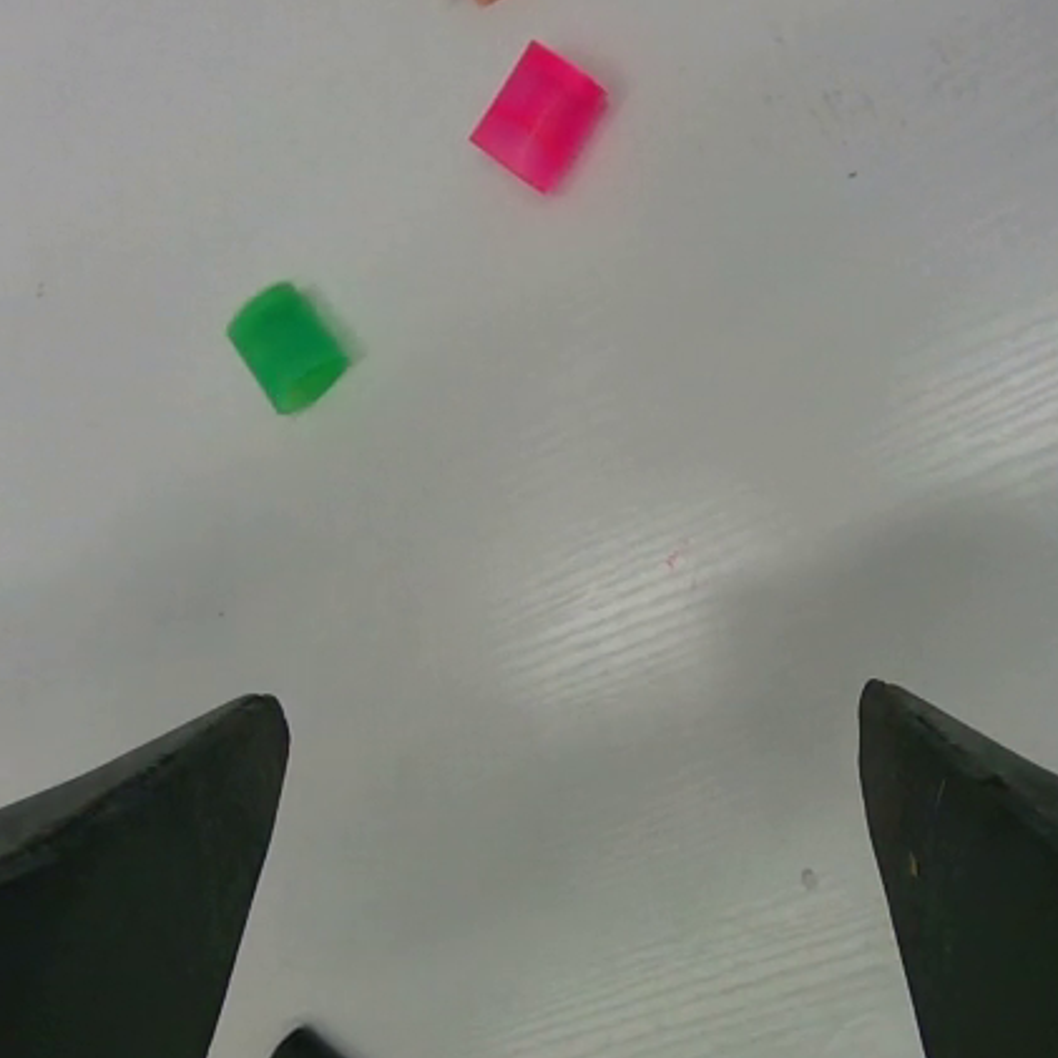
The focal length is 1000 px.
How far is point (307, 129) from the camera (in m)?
0.29
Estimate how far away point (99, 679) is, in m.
0.34
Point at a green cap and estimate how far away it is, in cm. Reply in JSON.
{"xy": [282, 338], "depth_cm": 28.9}
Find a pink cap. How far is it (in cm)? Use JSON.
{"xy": [539, 124], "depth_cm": 25.6}
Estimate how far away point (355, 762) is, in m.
0.30
